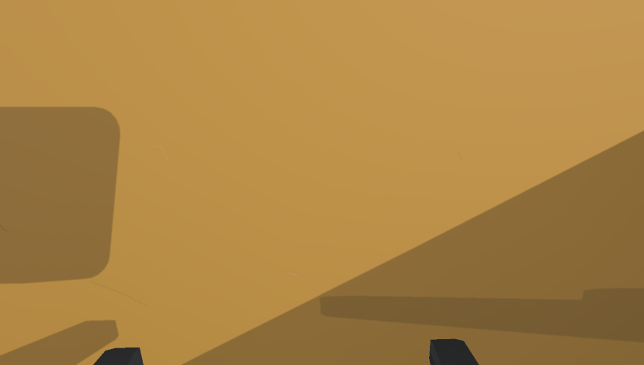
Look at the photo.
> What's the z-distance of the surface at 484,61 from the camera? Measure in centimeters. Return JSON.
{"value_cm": 9.6}
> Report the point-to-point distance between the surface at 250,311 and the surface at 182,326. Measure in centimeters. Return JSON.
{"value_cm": 1.9}
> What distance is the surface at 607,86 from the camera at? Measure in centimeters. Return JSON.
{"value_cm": 9.8}
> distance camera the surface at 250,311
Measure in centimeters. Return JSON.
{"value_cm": 11.9}
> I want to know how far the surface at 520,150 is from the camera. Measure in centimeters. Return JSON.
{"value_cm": 10.3}
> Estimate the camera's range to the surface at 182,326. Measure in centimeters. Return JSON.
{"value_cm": 12.0}
